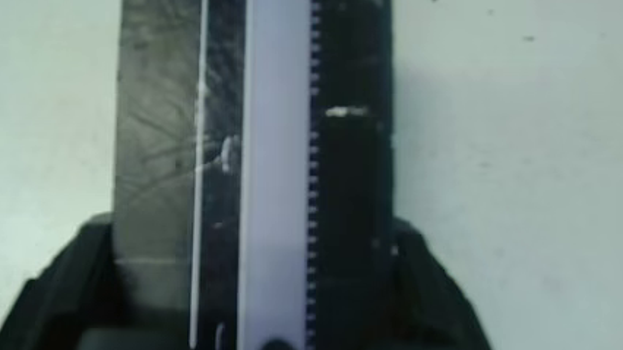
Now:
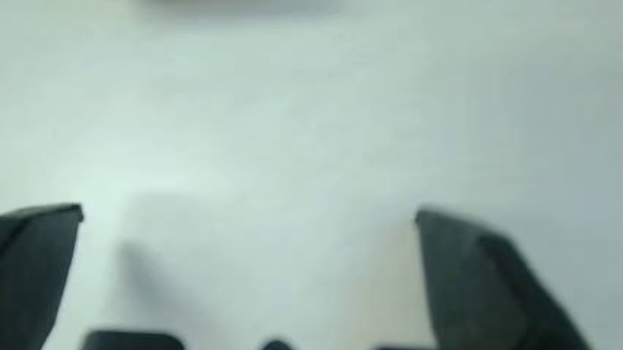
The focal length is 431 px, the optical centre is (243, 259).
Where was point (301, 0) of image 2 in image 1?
out of view
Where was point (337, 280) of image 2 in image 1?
out of view
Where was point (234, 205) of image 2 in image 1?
out of view
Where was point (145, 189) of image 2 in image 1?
out of view
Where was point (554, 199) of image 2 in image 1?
out of view
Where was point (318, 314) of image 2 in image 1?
out of view
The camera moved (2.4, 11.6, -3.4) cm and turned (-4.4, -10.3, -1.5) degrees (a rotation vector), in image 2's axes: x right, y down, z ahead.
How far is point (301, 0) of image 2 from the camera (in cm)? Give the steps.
In image 1: out of view, so can't triangulate
Depth ~ 12.9 cm
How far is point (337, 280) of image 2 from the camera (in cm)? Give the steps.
In image 1: out of view, so can't triangulate
Depth ~ 11.5 cm
